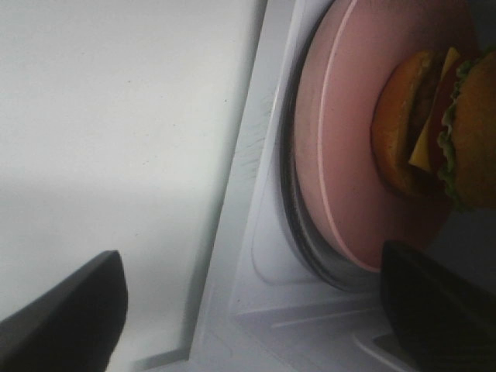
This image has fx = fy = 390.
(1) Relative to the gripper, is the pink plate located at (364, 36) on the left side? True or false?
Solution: false
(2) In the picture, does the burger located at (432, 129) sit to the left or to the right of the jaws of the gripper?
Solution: right
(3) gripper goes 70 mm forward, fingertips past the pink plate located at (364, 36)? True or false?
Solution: false
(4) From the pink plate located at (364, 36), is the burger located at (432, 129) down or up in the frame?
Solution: down
